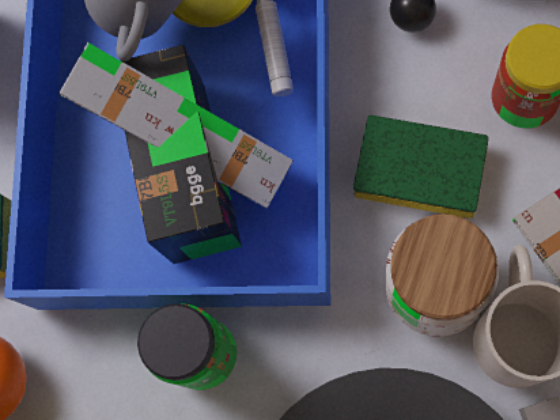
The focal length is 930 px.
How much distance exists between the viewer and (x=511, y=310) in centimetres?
78.8

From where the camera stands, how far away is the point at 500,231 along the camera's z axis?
0.809m

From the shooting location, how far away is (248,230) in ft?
2.727

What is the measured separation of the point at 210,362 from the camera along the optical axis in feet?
2.341

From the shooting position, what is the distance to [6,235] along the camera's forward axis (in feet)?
2.720

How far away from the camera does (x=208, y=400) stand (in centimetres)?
80.2

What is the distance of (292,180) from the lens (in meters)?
0.838

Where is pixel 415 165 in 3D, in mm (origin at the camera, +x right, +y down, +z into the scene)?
(117, -39, 801)

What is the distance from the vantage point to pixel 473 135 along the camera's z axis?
801 mm

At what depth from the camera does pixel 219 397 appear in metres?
0.802
